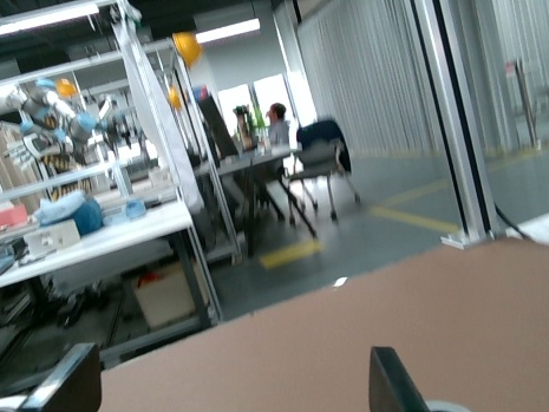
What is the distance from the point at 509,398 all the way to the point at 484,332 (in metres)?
0.09

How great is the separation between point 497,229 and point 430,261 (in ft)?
0.36

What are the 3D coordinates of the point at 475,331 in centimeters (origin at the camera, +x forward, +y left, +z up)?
(42.5, -18.4, -11.5)

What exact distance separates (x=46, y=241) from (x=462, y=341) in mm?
1810

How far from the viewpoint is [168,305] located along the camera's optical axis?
2563mm

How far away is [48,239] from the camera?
1850 millimetres

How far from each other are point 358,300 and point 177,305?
7.119 feet

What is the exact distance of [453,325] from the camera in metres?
0.45

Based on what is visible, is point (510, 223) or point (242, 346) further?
point (510, 223)

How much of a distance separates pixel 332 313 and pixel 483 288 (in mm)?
166

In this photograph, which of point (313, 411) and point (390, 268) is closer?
point (313, 411)

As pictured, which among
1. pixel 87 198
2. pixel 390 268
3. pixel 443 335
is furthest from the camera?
pixel 87 198

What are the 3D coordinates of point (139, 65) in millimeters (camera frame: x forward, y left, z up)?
(2261, 675, 704)

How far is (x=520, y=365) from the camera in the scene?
0.36 m

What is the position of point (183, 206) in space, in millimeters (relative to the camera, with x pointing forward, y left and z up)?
(2120, 423, 0)

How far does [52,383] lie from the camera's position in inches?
4.82

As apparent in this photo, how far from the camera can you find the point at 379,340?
17.87 inches

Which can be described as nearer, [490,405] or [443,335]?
[490,405]

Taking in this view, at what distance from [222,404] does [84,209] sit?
185.0 cm

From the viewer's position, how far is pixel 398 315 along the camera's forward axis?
48.9 centimetres

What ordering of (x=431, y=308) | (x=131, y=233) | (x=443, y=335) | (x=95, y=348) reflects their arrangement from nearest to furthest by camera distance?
(x=95, y=348) → (x=443, y=335) → (x=431, y=308) → (x=131, y=233)

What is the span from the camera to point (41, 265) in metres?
1.62

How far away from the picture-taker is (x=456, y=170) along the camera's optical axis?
619 millimetres
